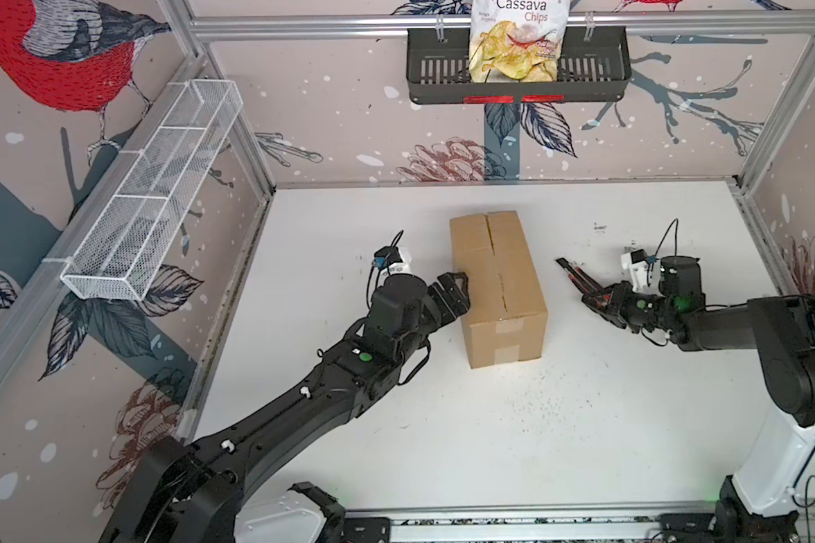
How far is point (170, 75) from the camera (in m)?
0.924
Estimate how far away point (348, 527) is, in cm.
75.4
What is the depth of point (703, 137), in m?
1.195
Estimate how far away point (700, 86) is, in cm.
108.6
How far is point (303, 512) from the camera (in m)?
0.612
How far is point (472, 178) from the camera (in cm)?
127.3
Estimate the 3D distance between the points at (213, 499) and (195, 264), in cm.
69.8
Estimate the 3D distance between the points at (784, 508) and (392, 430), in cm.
57.8
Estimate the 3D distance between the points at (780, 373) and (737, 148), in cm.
82.5
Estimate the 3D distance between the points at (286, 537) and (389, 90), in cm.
83.0
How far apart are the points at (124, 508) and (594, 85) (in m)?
0.895
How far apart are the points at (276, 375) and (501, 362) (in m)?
0.416
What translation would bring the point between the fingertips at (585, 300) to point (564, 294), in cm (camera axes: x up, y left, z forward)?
0.4, 3.2, 5.2
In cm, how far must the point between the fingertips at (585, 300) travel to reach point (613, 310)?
10.6
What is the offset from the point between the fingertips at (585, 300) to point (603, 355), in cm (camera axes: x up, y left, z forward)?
-10.0, -2.9, -2.9
